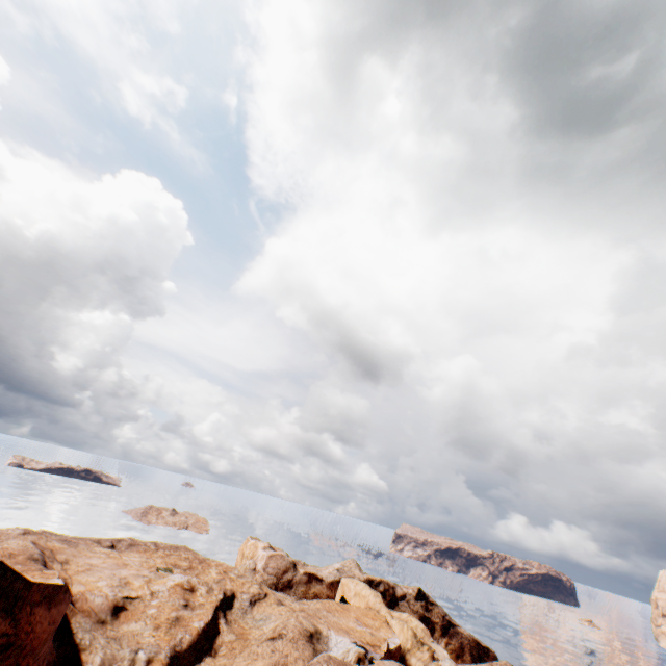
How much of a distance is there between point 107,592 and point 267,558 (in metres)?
35.7

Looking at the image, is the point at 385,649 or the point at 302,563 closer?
the point at 385,649

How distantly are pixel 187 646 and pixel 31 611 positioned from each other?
17.1 m

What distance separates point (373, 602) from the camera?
52.2 metres

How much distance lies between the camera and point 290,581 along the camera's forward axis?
5719 centimetres

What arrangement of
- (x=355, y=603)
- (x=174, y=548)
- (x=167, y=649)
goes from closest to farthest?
(x=167, y=649) < (x=355, y=603) < (x=174, y=548)

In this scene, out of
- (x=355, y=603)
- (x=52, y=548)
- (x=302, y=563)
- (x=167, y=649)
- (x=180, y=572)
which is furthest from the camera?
(x=302, y=563)

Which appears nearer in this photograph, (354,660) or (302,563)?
(354,660)

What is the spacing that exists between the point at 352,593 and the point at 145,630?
40.2m

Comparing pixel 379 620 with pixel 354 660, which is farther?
pixel 379 620

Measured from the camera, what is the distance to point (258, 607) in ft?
118

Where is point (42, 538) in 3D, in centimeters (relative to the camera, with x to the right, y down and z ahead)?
(-2983, 2108, 3416)

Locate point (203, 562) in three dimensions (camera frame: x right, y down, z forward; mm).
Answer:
(-22529, 39901, 57906)

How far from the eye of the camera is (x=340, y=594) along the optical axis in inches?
2258

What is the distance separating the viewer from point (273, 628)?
30.0m

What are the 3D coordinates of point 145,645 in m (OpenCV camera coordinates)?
(-13.09, 21.79, 23.20)

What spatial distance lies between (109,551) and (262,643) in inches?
968

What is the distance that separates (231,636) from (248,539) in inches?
1960

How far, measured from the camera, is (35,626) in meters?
13.9

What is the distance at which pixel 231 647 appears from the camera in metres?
28.5

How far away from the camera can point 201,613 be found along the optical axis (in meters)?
29.8

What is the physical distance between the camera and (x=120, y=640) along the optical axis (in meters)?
23.9

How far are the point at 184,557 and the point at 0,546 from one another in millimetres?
34281
